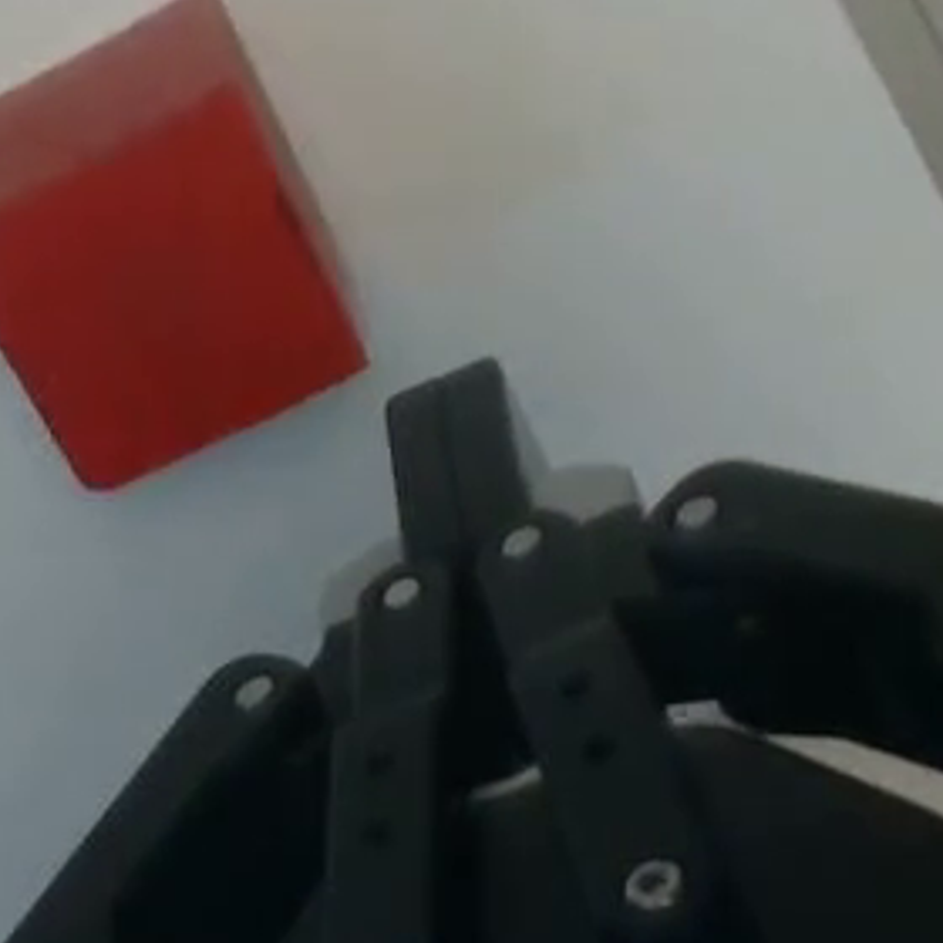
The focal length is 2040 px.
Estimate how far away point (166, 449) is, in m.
0.316
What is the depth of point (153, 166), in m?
0.287
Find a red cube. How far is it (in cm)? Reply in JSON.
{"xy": [129, 220], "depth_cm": 29.1}
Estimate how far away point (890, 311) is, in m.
0.368
